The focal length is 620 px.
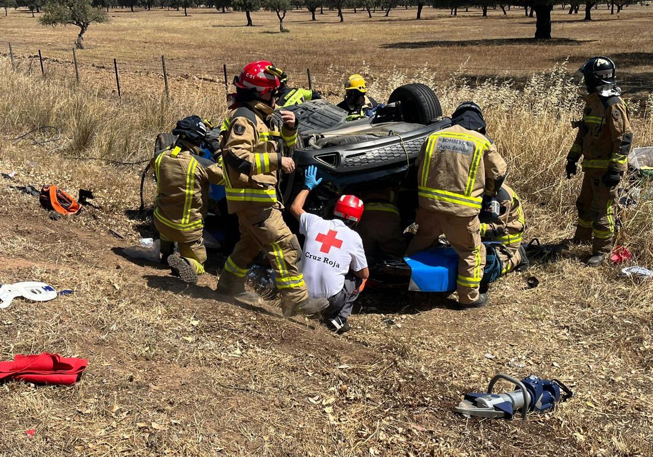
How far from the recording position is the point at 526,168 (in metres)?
7.93

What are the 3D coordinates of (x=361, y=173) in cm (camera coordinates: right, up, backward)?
(31, 49, -550)

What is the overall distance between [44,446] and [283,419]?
1.18 metres

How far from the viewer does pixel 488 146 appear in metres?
5.19

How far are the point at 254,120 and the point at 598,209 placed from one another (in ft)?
12.1

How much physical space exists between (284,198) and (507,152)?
148 inches

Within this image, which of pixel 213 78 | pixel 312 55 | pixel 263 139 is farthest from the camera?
pixel 312 55

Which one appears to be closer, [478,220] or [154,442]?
[154,442]

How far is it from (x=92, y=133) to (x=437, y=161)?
6342 millimetres

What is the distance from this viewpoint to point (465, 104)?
5.59 metres

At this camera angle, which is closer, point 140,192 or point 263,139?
point 263,139

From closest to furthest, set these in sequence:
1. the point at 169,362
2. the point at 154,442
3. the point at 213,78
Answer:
the point at 154,442 → the point at 169,362 → the point at 213,78

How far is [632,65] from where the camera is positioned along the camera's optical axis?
22531 millimetres

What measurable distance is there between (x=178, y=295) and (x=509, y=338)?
2612 mm

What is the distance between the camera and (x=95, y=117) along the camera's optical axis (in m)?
9.75

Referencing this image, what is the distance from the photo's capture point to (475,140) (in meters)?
5.12

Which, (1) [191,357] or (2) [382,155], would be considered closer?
(1) [191,357]

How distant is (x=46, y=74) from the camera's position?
51.0ft

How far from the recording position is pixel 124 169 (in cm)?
884

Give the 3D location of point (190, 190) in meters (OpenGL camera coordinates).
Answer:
(-1.26, 0.36, -5.76)

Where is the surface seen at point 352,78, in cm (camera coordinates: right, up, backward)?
(35, 198, -822)

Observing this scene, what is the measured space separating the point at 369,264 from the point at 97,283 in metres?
2.28

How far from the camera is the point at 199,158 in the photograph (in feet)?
19.5
